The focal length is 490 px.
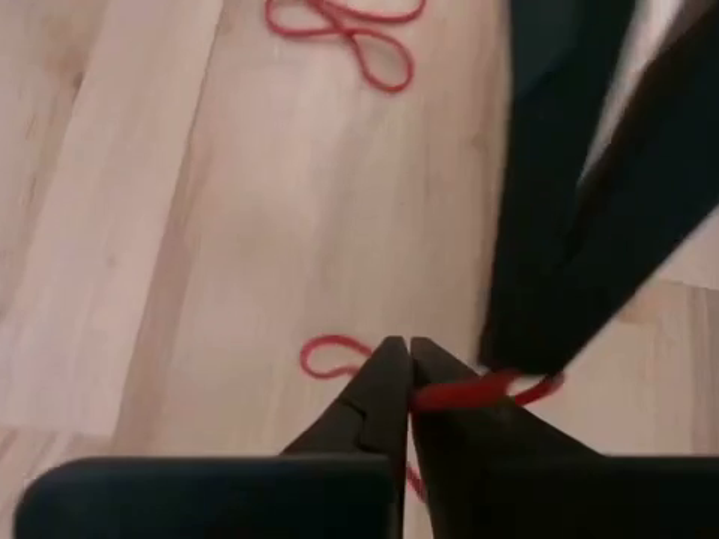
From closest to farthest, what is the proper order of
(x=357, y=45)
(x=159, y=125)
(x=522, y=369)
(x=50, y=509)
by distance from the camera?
(x=50, y=509), (x=522, y=369), (x=159, y=125), (x=357, y=45)

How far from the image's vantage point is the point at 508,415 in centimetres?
7.0

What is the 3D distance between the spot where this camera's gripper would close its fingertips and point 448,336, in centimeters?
10.6

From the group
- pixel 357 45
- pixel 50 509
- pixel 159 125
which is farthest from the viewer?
pixel 357 45

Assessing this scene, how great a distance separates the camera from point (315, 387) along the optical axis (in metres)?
0.195

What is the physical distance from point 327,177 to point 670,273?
0.582 ft

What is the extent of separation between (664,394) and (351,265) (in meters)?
0.160

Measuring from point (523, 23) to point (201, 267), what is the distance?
16.8 cm

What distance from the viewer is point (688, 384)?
0.229 m

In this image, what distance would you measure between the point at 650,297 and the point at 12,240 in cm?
28.1

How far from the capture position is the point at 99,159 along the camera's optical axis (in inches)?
7.83

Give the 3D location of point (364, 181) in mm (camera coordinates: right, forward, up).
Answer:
(2, 219, 39)

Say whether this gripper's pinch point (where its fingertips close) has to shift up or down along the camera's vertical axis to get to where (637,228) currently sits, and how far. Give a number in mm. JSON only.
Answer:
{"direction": "up", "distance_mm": 24}

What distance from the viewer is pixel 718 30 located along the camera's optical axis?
0.047 m

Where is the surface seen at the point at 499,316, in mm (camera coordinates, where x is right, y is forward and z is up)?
(18, 62, -6)

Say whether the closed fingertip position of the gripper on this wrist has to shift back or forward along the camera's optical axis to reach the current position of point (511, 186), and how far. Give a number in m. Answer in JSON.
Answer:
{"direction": "back", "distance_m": 0.051}

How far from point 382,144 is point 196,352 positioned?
12.1 cm

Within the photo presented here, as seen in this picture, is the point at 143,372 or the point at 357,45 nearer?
the point at 143,372

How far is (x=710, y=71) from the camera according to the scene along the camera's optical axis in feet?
0.157

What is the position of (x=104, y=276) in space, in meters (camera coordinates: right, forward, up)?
(-0.099, 0.190, -0.003)

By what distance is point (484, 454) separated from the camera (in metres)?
0.062

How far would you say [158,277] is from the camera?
19.3 cm

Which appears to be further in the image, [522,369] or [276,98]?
[276,98]

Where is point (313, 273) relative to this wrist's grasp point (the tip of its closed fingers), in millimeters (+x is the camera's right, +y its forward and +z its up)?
(-32, 97, 18)

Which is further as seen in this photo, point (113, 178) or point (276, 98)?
point (276, 98)

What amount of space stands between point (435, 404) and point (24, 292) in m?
0.171

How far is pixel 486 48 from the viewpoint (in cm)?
24.8
